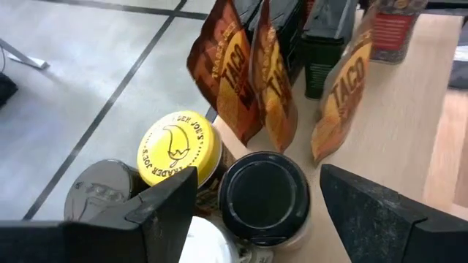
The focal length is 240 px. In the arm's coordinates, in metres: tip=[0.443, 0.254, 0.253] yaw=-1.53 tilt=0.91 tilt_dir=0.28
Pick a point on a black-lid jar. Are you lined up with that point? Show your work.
Black-lid jar: pixel (263, 196)
Spot straight below the gripper: (260, 179)
Error right in the image ≈ 0.001 m
Error up in the image ≈ -0.009 m
Image right, in the arm's axes = (cos(yaw), sin(yaw)) = (cos(-1.53), sin(-1.53)) = (0.041, -0.999)
Image up, in the arm's axes = (-sin(yaw), cos(yaw)) = (0.999, 0.041)
Move = error right × image right + error up × image up = 0.001 × (0.041, -0.999) + (-0.009) × (0.999, 0.041) = (-0.009, -0.001) m
New position = tip + move = (0.443, 0.254) + (-0.009, -0.001) = (0.434, 0.253) m
Length of the move = √((-0.009)² + (-0.001)²) = 0.009 m
Lined up (within 0.02 m)? 0.009 < 0.02, so yes
